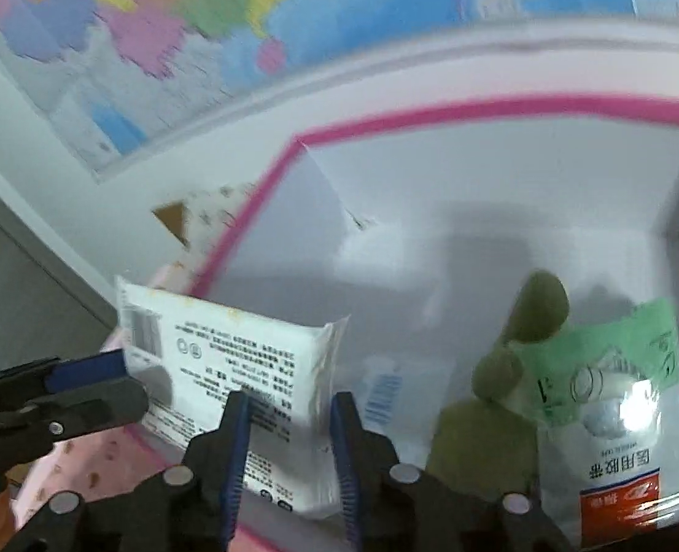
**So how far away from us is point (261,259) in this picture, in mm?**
About 255mm

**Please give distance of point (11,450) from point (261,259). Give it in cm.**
About 20cm

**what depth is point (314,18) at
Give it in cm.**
About 23cm

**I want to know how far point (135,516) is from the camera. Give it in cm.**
About 5cm

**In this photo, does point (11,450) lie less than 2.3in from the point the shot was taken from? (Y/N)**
N

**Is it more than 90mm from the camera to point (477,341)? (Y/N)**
Y

